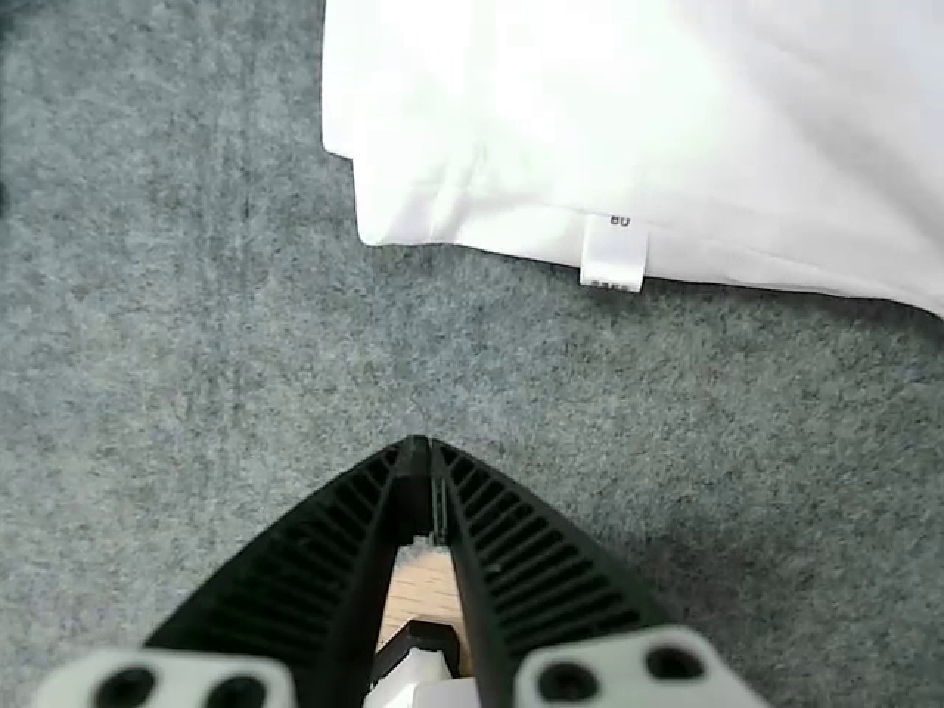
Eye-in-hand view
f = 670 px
Grasp planning: width of the small white tag (inches)? Tell me briefly.
roughly 0.6 in
